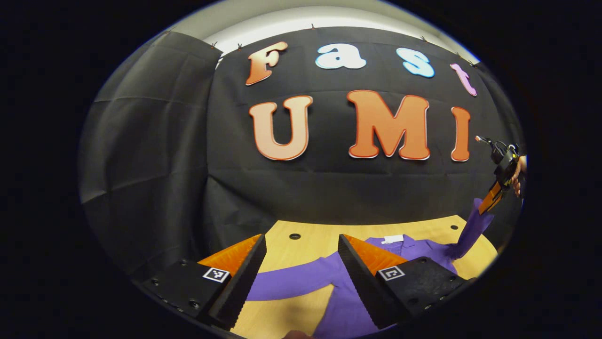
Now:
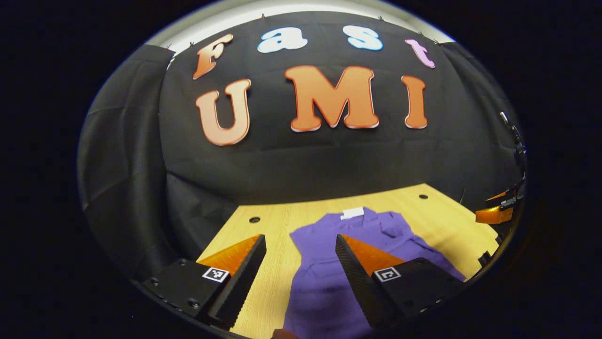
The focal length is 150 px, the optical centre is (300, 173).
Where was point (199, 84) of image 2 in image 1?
[253, 91]
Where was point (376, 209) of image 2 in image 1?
[414, 237]
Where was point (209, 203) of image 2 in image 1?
[248, 213]
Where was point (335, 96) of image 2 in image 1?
[393, 126]
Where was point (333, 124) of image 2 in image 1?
[389, 154]
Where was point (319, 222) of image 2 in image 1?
hidden
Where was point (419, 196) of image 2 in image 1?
[451, 226]
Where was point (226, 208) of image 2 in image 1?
[265, 220]
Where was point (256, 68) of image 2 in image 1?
[316, 84]
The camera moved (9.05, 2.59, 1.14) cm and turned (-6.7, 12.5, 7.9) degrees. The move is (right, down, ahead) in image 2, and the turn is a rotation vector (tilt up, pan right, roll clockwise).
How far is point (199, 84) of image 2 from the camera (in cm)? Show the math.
Same point in image 1: (253, 91)
Lens distortion: too large to triangulate
Estimated depth ≈ 52.4 cm
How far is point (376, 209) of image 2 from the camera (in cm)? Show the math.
Same point in image 1: (414, 237)
Lens distortion: too large to triangulate
Estimated depth ≈ 62.5 cm
